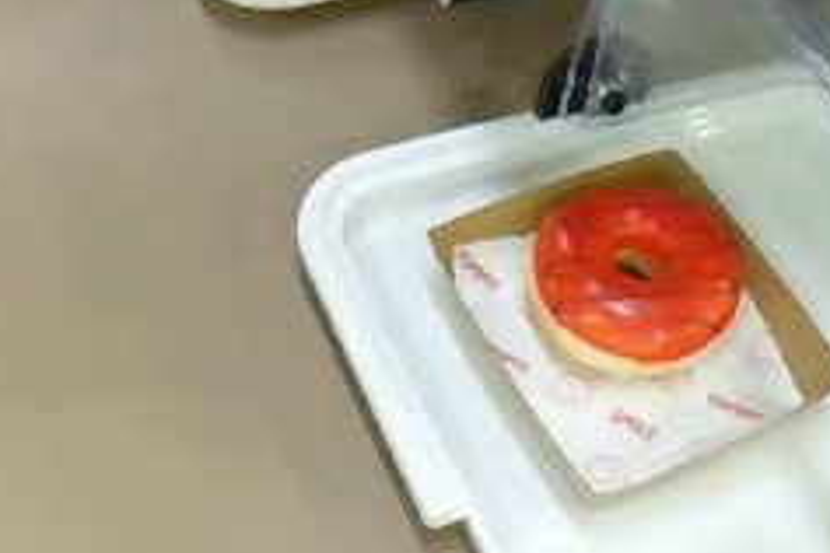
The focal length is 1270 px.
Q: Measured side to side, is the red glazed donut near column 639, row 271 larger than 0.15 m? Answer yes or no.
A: No.
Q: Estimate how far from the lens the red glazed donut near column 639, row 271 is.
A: 0.531 m.
